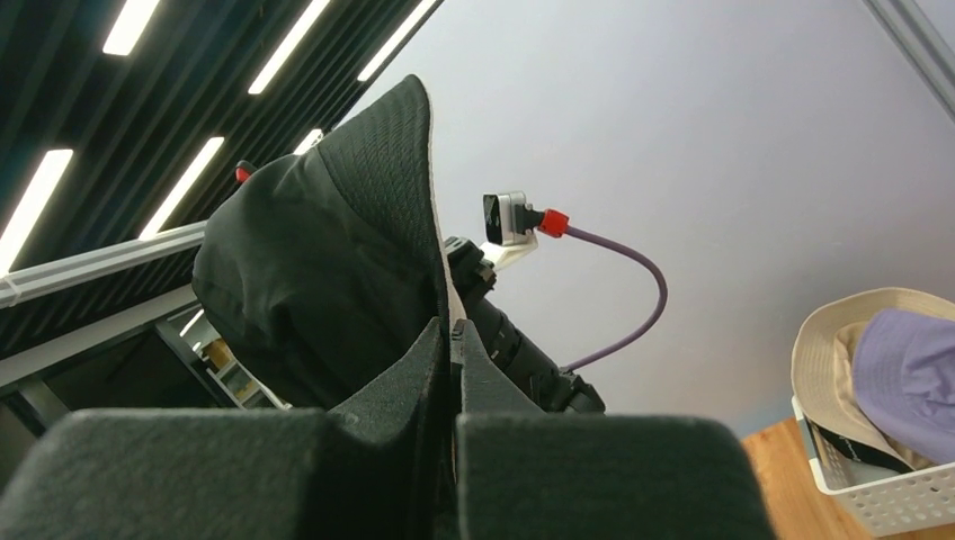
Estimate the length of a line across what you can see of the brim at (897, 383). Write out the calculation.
Physical size ≈ 17.9 cm
Edges: (880, 314), (914, 450)
Size in the image = √((914 - 880)² + (450 - 314)²) = 140 px
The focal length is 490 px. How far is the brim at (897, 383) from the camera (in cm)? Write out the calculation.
Depth = focal length · physical size / size in the image = 490 · 17.9 / 140 = 62.6 cm
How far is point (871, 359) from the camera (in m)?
0.668
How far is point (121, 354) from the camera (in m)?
4.045
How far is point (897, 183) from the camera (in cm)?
71.3
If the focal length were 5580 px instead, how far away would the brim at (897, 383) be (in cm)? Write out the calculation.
Depth = focal length · physical size / size in the image = 5580 · 17.9 / 140 = 713.4 cm
